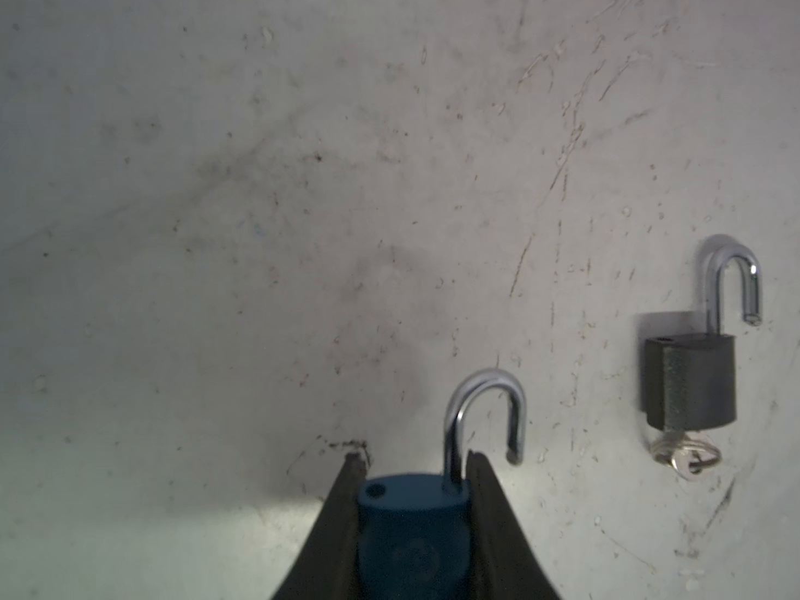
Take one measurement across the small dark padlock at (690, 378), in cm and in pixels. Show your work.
Physical span ≈ 7.7 cm
Endpoints: (668, 464), (725, 245)
Span in pixels = √((725 − 668)² + (464 − 245)²) = 226 px
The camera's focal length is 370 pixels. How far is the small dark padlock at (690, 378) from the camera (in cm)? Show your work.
Depth = focal length × physical span / span in pixels = 370 × 7.7 / 226 = 12.6 cm
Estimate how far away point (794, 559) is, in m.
0.146
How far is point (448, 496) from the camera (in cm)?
7.7
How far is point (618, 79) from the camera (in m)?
0.132
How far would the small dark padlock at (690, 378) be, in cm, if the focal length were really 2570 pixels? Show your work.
Depth = focal length × physical span / span in pixels = 2570 × 7.7 / 226 = 87.6 cm
